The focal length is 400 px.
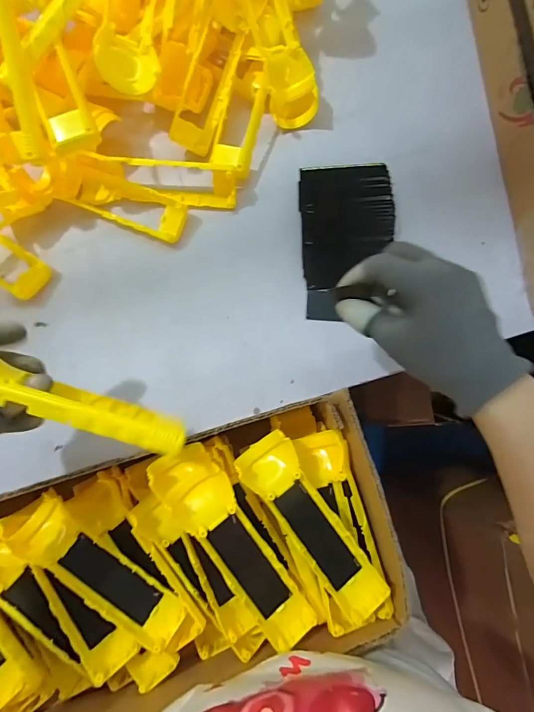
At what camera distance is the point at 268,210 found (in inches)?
16.53

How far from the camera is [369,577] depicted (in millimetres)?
336

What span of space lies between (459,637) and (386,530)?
20.05 inches

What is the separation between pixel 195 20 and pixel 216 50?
5.6cm

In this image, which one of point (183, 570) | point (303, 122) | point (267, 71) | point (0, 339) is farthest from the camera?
point (303, 122)

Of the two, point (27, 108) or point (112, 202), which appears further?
point (112, 202)

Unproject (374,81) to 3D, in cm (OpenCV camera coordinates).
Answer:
(12.4, -31.7, 45.8)

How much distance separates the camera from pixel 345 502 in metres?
0.366

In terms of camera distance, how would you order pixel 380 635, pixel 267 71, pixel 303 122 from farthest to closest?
1. pixel 303 122
2. pixel 267 71
3. pixel 380 635

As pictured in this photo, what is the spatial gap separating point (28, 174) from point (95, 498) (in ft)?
1.110

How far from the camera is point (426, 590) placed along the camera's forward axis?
0.747m

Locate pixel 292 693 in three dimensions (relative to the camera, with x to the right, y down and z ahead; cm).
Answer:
(1.5, 19.7, 23.1)

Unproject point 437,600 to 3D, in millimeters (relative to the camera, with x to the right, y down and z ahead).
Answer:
(310, 445, 722)

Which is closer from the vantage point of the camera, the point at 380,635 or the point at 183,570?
the point at 380,635

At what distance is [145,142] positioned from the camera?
1.445 ft

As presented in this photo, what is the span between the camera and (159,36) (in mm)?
368

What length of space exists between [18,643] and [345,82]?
0.656 m

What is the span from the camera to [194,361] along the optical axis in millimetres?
399

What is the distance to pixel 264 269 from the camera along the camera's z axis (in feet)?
1.337

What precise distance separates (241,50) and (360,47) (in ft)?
0.508

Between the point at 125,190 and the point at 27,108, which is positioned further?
the point at 125,190

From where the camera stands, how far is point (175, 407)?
0.388 metres

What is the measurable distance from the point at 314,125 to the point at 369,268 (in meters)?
0.248
